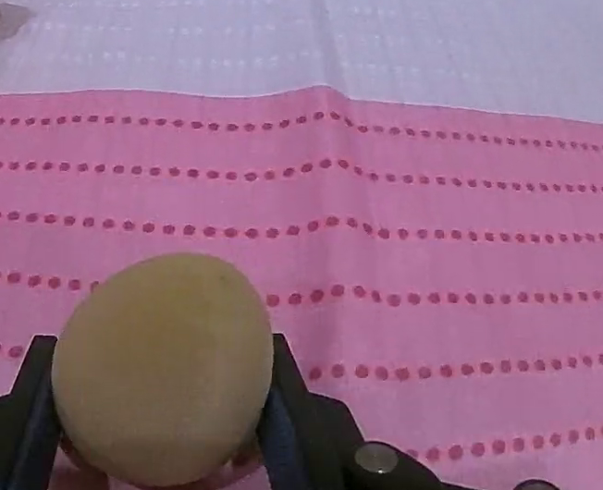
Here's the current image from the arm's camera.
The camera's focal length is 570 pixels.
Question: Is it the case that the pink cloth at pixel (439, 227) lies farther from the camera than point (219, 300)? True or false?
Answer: True.

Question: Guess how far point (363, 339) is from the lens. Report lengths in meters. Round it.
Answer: 0.14 meters.

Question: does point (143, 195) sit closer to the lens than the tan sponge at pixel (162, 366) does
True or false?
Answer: False.

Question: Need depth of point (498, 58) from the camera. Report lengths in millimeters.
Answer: 216 millimeters.

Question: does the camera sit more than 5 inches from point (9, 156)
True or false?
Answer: True.

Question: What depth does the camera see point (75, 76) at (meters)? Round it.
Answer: 0.18 meters.

